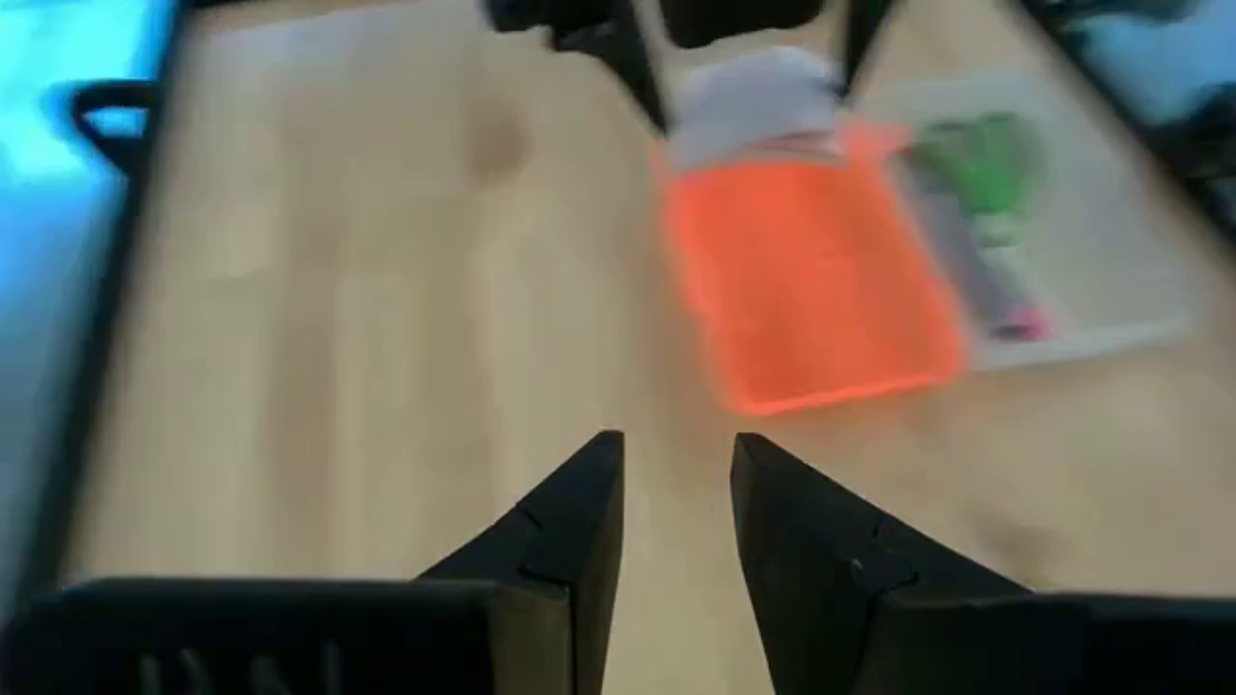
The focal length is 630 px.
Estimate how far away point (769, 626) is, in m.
0.086
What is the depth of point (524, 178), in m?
0.469
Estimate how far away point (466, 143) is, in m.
0.492
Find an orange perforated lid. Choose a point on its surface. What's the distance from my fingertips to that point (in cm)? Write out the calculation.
Where the fingertips would meet: pixel (681, 463), depth ≈ 11.0 cm
Orange perforated lid: pixel (821, 302), depth ≈ 39.2 cm
Forward = object depth - fingertip depth = 39.2 - 11.0 = 28.2 cm
Right of the fingertips ≈ 11.4 cm
Down from the fingertips ≈ -5.1 cm
Total distance = sqrt(forward^2 + right^2 + down^2) = sqrt(28.2^2 + 11.4^2 + (-5.1)^2) = 30.8 cm
